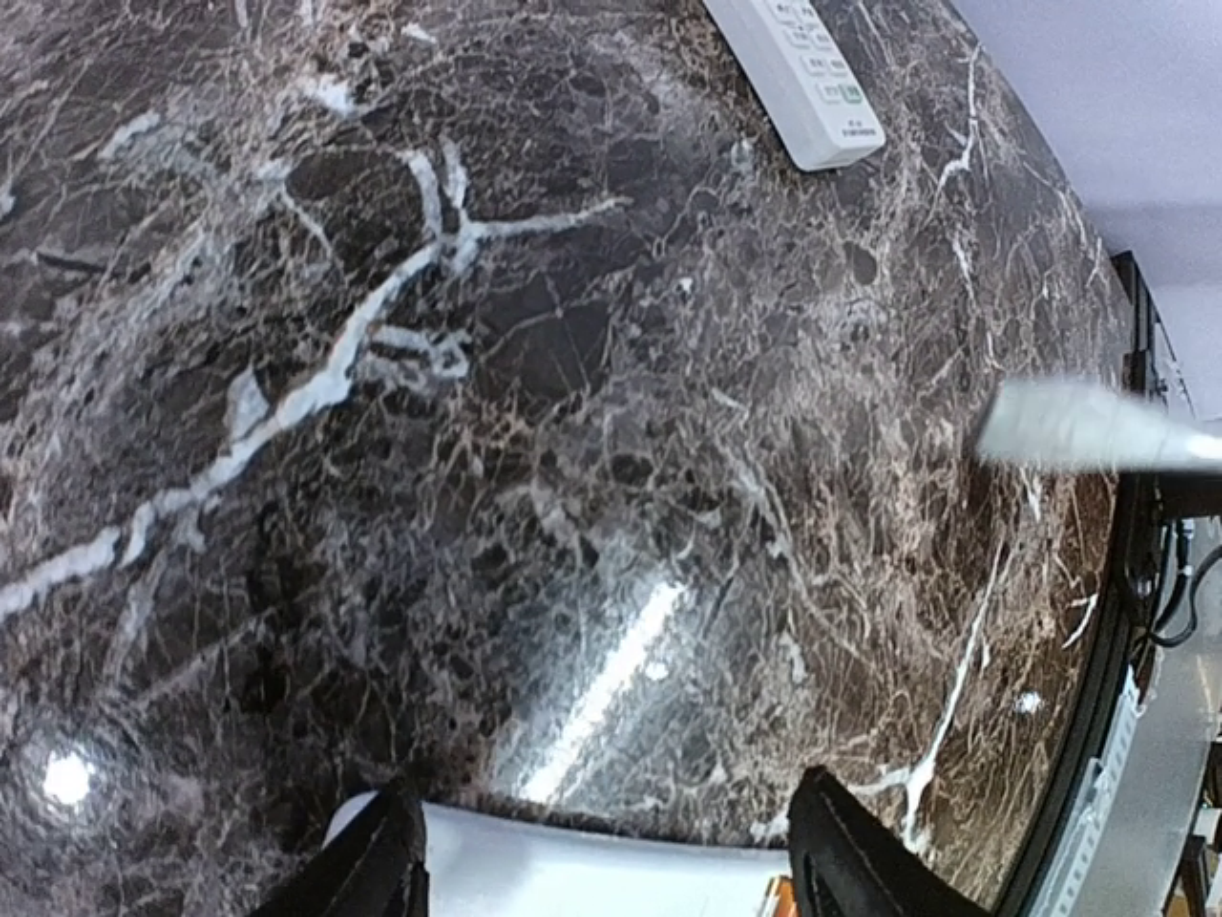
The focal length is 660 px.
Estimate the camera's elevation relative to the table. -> 12.7 centimetres
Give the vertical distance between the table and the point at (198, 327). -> 0.0 centimetres
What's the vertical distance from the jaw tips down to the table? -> 4.0 centimetres
